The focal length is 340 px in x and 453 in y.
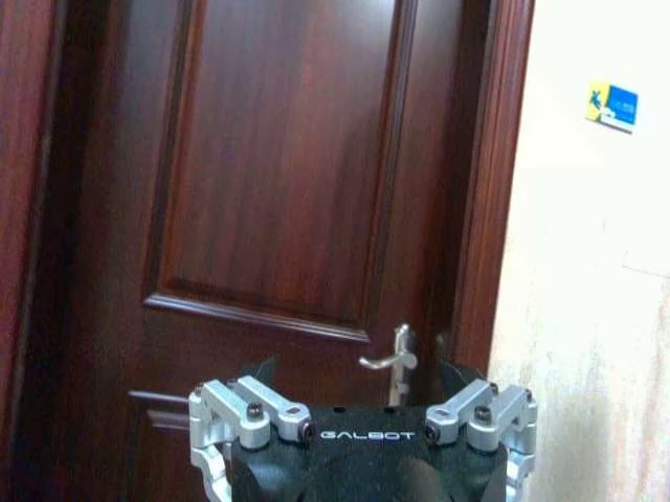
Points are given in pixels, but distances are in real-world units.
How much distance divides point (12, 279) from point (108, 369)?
0.182 m

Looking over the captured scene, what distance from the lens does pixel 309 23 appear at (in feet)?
2.159

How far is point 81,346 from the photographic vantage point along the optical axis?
586mm

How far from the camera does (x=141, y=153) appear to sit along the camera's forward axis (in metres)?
0.602

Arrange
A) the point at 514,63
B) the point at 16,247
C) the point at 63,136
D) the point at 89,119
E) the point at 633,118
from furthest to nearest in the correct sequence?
1. the point at 633,118
2. the point at 514,63
3. the point at 89,119
4. the point at 63,136
5. the point at 16,247

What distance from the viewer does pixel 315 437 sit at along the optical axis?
0.414 feet

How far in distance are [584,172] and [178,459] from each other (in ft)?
2.932

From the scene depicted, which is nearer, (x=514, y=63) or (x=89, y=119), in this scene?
(x=89, y=119)

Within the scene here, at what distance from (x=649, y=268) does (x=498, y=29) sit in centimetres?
49.7

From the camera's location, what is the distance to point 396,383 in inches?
27.26

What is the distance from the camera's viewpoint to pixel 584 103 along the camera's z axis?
0.671 metres

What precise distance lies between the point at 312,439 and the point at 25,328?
0.585 m

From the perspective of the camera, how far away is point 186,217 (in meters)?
0.622

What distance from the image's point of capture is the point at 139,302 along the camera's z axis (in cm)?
60.8

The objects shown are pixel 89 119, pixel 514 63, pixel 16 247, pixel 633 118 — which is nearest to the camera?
pixel 16 247

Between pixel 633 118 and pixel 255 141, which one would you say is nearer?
pixel 255 141

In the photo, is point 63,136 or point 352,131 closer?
point 63,136

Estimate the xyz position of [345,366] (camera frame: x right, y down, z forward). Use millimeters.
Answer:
(11, 171, 685)

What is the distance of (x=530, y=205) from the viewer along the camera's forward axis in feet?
2.139

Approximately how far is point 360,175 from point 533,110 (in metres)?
0.344

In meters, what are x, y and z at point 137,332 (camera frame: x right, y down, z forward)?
(-0.367, 0.106, 0.608)

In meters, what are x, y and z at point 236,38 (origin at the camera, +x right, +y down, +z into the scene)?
(-0.196, -0.303, 0.632)

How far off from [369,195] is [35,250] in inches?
21.69
